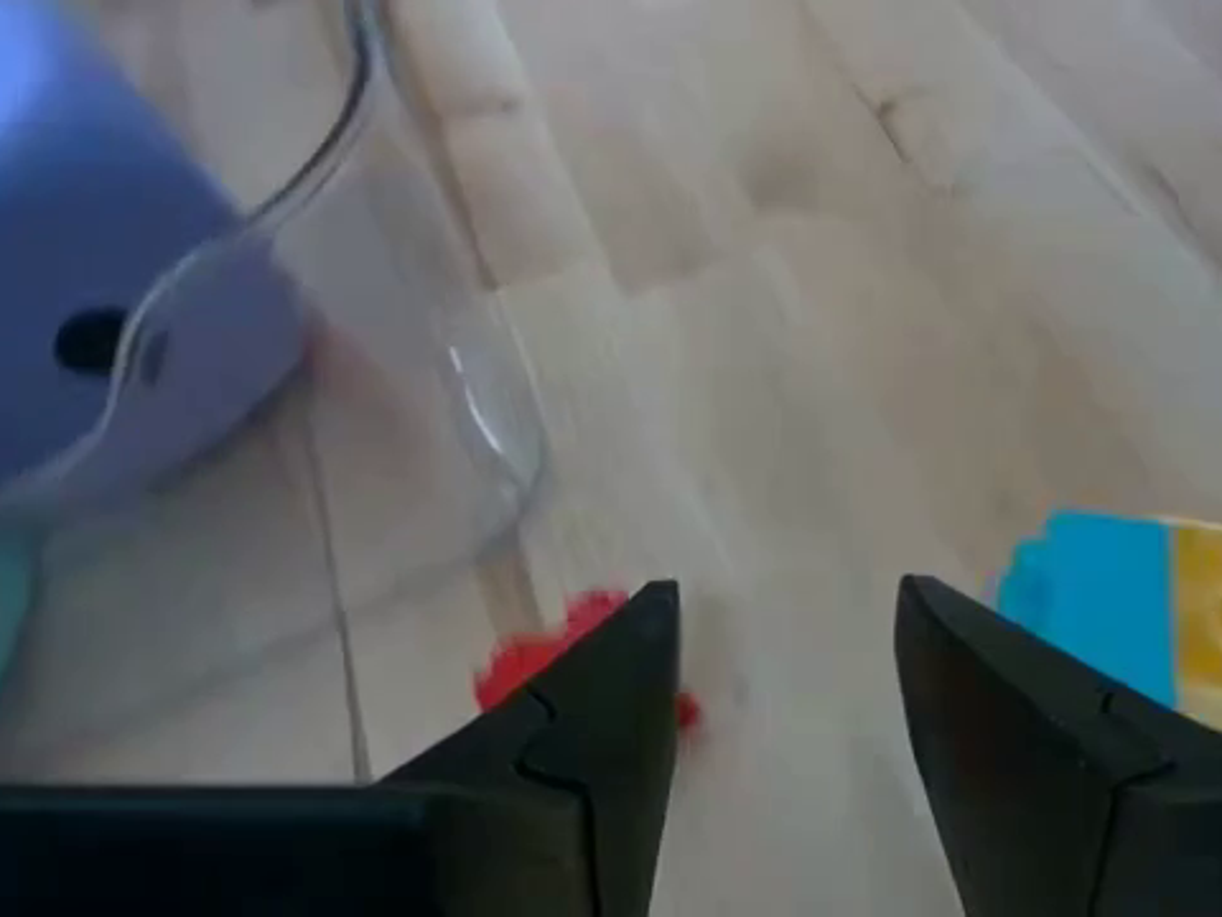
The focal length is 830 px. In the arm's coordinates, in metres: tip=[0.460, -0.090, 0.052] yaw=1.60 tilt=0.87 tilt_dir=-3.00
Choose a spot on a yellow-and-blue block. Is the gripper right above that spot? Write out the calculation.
Yellow-and-blue block: pixel (1195, 612)
Where the gripper would land: (812, 717)
Offset right in the picture ≈ 0.067 m
Offset up in the picture ≈ 0.011 m
Picture right, in the arm's axes = (cos(yaw), sin(yaw)) = (cos(1.60), sin(1.60)) = (-0.029, 1.000)
Picture up, in the arm's axes = (-sin(yaw), cos(yaw)) = (-1.000, -0.029)
Move = offset right * picture right + offset up * picture up = 0.067 * (-0.029, 1.000) + 0.011 * (-1.000, -0.029) = (-0.013, 0.067) m
Goal = tip + move = (0.460, -0.090) + (-0.013, 0.067) = (0.447, -0.023) m
Distance to move = sqrt((-0.013)^2 + 0.067^2) = 0.068 m
Lined up (within 0.02 m)? 0.068 >= 0.02, so no
